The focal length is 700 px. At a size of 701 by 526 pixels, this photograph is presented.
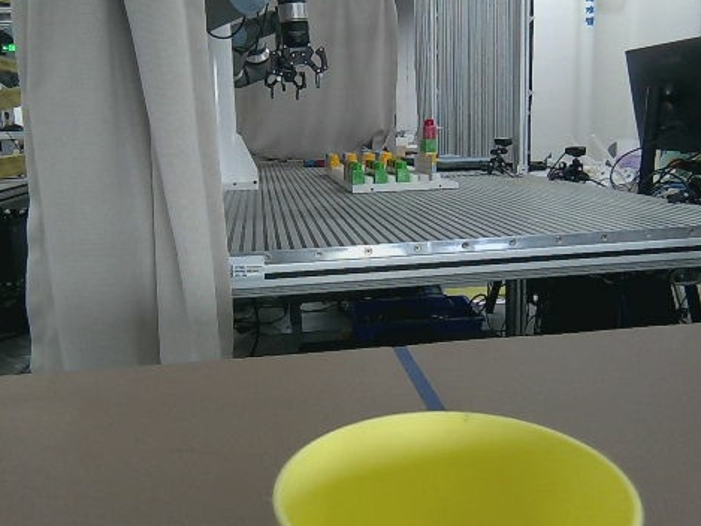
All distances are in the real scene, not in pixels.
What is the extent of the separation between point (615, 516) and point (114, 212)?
0.926 metres

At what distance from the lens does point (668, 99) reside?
2015 millimetres

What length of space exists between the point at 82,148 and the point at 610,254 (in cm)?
84.3

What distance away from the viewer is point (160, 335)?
0.996 meters

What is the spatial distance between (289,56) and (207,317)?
3.418ft

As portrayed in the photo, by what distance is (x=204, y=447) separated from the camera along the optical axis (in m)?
0.371

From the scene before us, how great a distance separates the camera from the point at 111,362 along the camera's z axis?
39.83 inches

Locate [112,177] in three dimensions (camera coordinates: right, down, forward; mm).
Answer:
(-329, -119, 975)

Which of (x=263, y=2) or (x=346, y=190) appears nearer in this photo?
(x=263, y=2)

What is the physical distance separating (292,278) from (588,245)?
494mm

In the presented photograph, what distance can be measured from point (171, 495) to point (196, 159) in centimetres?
67.8

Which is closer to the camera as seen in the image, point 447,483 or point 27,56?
point 447,483

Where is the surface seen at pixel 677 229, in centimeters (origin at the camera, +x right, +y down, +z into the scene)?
(55.9, -5.7, 117.4)

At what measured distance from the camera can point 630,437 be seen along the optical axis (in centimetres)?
36.1

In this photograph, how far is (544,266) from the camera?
3.737 feet

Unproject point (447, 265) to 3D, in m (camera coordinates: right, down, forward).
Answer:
(0.159, 0.004, 1.134)

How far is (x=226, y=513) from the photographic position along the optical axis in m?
0.307

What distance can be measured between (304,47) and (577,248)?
3.198 ft

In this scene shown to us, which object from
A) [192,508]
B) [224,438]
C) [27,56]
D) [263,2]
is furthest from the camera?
[263,2]

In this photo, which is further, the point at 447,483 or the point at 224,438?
the point at 224,438

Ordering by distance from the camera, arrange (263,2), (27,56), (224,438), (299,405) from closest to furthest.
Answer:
(224,438), (299,405), (27,56), (263,2)

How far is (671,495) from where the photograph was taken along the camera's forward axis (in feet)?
1.000

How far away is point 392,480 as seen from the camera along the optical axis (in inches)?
7.49
